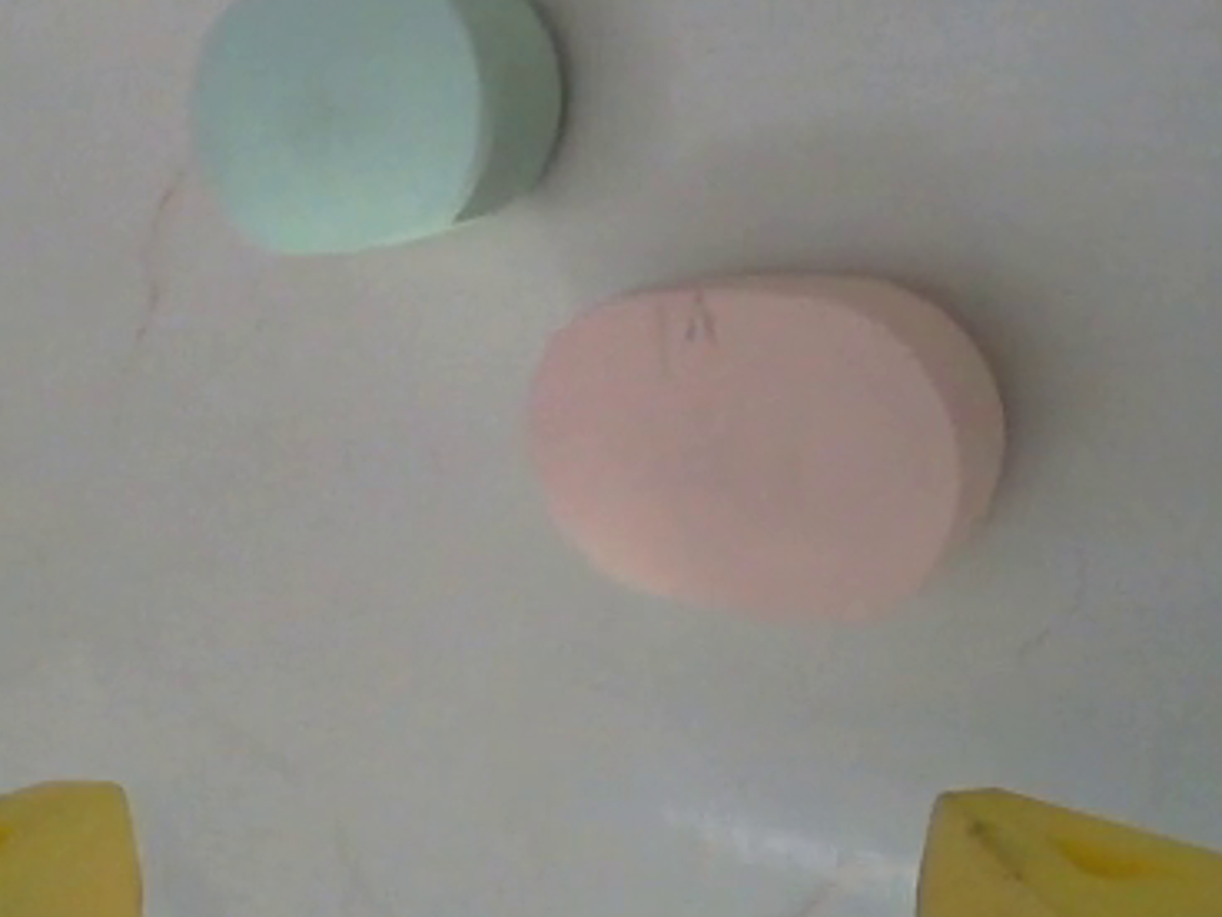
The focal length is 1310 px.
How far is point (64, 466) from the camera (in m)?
0.29
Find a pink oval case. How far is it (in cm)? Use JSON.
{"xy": [765, 446], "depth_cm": 15.4}
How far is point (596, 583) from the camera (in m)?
0.20
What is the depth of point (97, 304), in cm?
26.8
